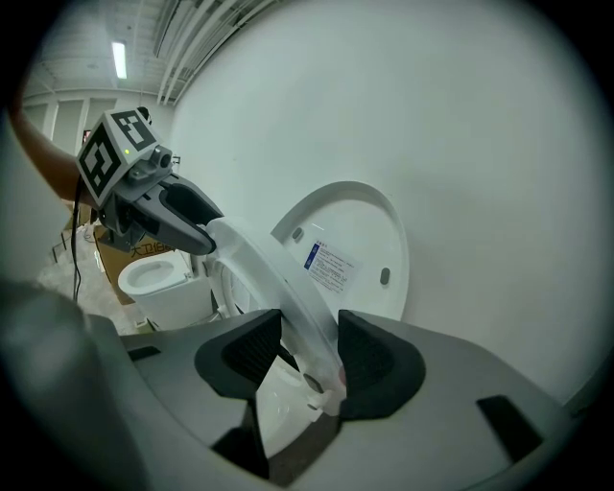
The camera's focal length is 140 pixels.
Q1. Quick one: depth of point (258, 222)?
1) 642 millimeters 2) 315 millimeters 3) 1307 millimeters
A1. 1) 642 millimeters

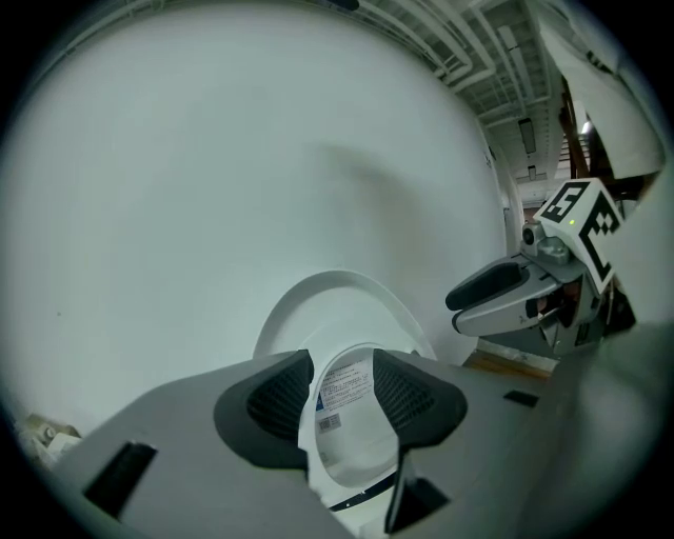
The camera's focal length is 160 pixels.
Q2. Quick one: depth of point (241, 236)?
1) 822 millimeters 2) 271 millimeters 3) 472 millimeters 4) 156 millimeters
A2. 2) 271 millimeters

